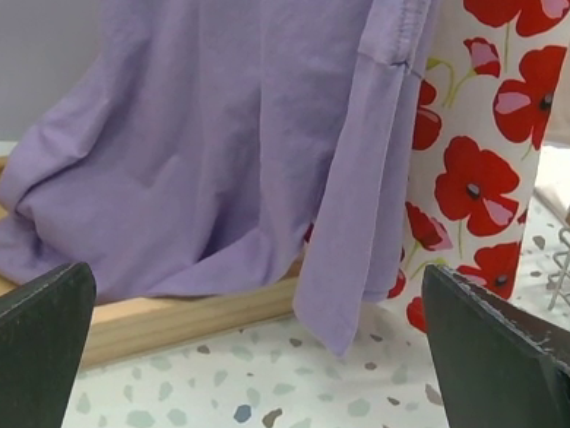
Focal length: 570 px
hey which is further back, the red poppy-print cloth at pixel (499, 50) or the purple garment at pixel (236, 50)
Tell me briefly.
The purple garment.

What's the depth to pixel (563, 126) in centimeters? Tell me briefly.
About 41.2 cm.

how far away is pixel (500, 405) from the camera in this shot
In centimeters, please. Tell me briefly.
Maybe 9.9 cm.

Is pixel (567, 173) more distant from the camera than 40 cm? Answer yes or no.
Yes.

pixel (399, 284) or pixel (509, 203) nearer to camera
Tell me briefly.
Should be pixel (509, 203).

